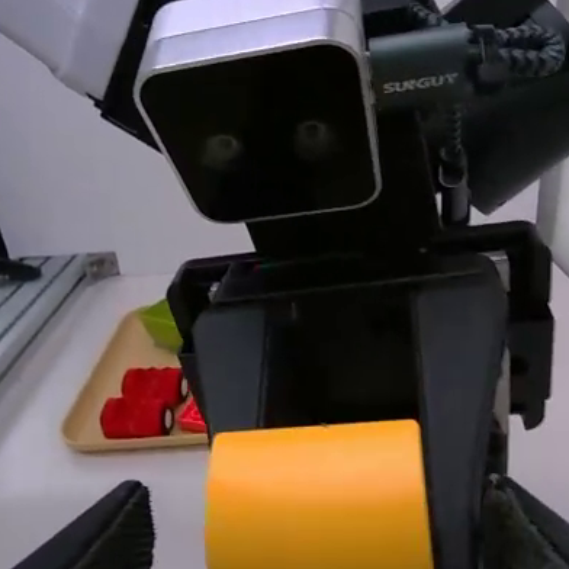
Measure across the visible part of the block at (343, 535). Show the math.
Real size ≈ 3.2 cm
Endpoints: (207, 545), (428, 529)
Size in the image = √((428 − 207)² + (545 − 529)²) = 222 px
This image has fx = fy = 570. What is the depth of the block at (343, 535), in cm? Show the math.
Depth = focal length × real size / size in the image = 570 × 3.2 / 222 = 8.2 cm
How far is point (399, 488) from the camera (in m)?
0.081
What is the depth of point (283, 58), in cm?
9.5
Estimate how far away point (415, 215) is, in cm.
13.8
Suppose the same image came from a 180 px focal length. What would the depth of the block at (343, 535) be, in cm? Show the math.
Depth = focal length × real size / size in the image = 180 × 3.2 / 222 = 2.6 cm
